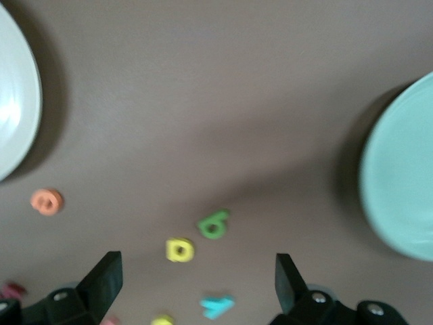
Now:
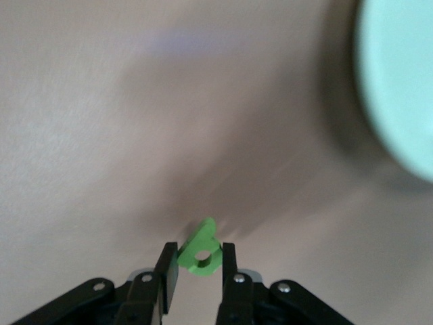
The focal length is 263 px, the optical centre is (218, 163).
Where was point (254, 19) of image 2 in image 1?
[315, 108]
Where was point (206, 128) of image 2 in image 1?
[265, 158]
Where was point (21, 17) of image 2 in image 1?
[195, 67]
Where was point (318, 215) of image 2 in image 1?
[311, 237]
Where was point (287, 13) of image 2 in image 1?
[334, 112]
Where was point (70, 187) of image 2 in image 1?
[175, 161]
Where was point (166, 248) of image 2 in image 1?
on the gripper
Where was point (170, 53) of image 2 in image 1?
[262, 110]
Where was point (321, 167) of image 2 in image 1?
[324, 207]
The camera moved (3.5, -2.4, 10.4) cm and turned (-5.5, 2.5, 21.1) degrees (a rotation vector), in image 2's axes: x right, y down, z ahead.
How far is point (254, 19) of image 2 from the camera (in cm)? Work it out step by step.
In image 1: (315, 108)
Lens distortion: small
With the camera's turn undone = (315, 108) rotated by (5.5, -2.5, -21.1) degrees = (274, 52)
Parallax in y = 52 - 19 = 33 px
Pixels from centre = 52 - 163 = -111 px
Depth = (focal length * move down - pixels from centre * move ahead) / parallax = (263 * (-2.4) - (-111) * 10.4) / 33 = (-631.2 - (-1154.4)) / 33 = 523.2 / 33 = 15.9 cm
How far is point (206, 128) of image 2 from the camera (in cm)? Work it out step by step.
In image 1: (265, 158)
Lens distortion: small
With the camera's turn undone = (265, 158) rotated by (5.5, -2.5, -21.1) degrees = (244, 119)
Parallax in x = 244 - 206 = 38 px
Pixels from centre = 244 - 218 = 26 px
Depth = (focal length * move right - pixels from centre * move ahead) / parallax = (263 * 3.5 - 26 * 10.4) / 38 = (920.5 - 270.4) / 38 = 650.1 / 38 = 17.1 cm
